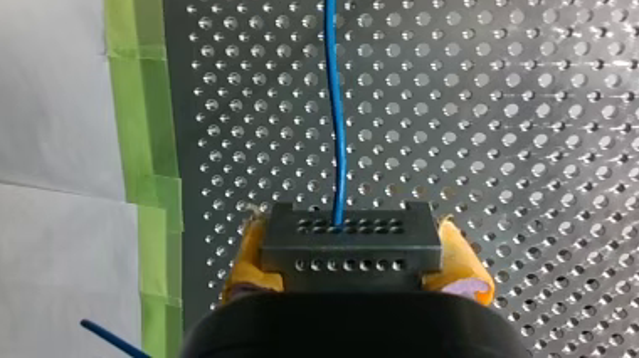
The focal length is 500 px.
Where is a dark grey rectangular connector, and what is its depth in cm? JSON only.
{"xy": [350, 236], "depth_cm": 11.8}
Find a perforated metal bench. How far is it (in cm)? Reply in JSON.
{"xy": [530, 123], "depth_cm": 34.3}
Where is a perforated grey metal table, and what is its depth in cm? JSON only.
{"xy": [570, 163], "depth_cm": 34.1}
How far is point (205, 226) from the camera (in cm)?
41.5
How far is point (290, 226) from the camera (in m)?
0.123
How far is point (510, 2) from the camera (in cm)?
32.8
